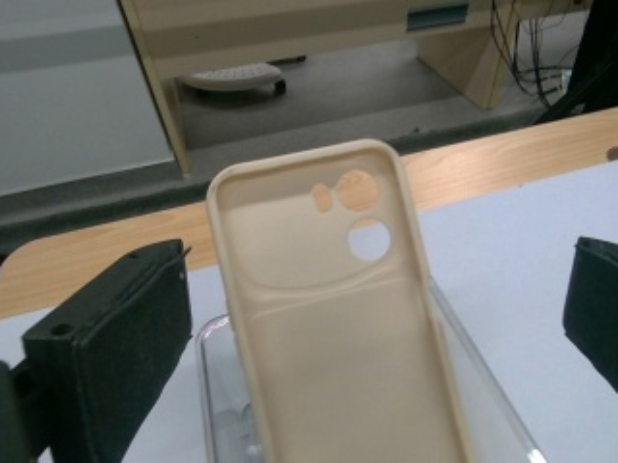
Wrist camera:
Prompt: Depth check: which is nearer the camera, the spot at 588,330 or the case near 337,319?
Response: the spot at 588,330

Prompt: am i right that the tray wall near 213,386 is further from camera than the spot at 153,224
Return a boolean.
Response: false

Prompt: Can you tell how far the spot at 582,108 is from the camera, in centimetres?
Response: 136.9 centimetres

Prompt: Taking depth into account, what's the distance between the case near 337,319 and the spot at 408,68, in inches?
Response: 77.0 inches

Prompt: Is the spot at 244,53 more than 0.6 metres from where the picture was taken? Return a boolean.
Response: true

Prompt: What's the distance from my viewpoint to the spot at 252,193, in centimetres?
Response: 17.3 centimetres

